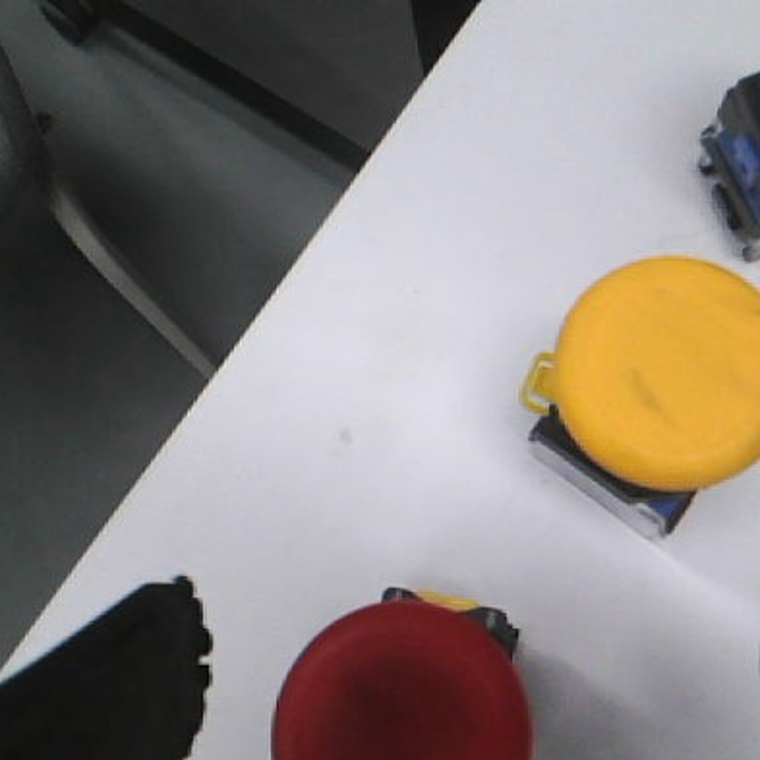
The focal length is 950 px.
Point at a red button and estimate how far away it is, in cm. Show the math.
Position in the image: (401, 730)
Opposite edges: (273, 738), (530, 738)
Size in the image = 530 - 273 = 257 px
Actual size: about 3.8 cm
Distance from the camera = focal length * actual size / size in the image = 950 * 3.8 / 257 = 14.0 cm
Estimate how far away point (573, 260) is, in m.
0.233
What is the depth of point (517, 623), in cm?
21.5
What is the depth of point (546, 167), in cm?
23.8
